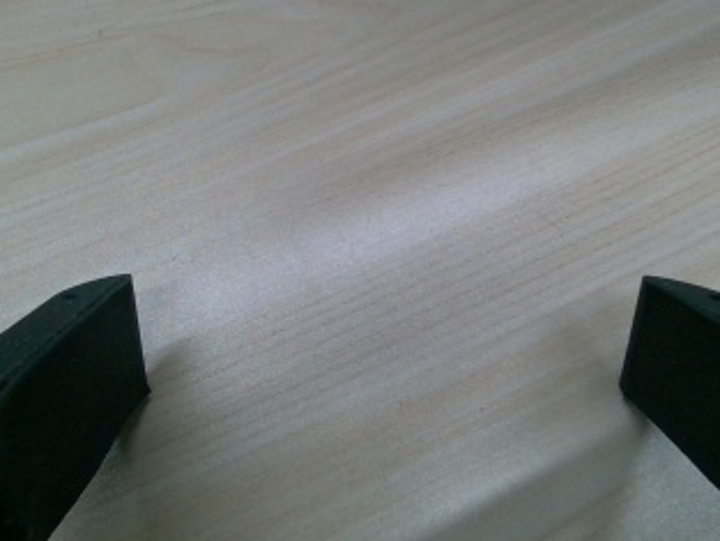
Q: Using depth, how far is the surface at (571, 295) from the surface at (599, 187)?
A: 3.0 centimeters.
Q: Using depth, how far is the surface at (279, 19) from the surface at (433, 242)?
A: 8.3 centimeters.
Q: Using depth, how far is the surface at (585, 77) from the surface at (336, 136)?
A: 7.0 centimeters.
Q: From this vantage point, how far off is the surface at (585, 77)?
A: 13.7 centimeters.
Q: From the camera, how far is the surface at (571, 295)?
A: 11.0 centimeters.
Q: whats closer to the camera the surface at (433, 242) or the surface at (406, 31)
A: The surface at (433, 242).
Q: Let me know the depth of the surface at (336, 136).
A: 12.6 centimeters.
